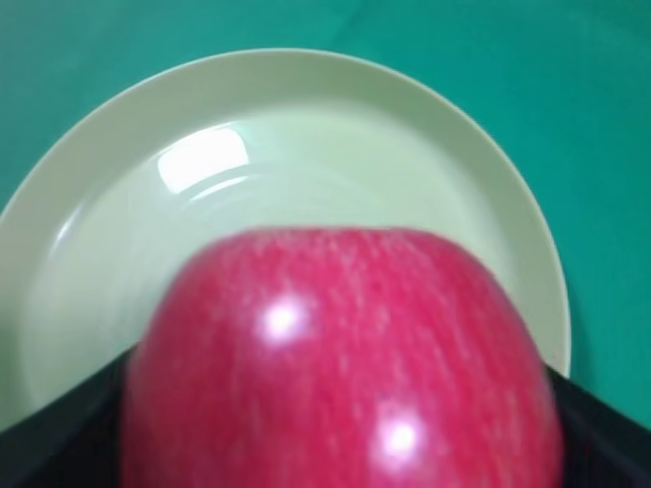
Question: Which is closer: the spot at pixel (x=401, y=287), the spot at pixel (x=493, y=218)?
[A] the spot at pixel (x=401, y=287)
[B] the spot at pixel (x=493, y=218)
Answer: [A] the spot at pixel (x=401, y=287)

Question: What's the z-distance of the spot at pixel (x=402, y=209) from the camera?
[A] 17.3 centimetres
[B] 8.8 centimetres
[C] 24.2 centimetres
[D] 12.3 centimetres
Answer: [A] 17.3 centimetres

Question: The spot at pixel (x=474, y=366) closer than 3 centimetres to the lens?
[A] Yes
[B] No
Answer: [B] No

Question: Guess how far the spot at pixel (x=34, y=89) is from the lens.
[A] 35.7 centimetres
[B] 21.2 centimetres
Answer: [B] 21.2 centimetres

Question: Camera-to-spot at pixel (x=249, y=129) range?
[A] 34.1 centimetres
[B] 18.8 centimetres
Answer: [B] 18.8 centimetres

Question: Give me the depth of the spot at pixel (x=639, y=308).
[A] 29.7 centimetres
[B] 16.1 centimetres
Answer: [B] 16.1 centimetres

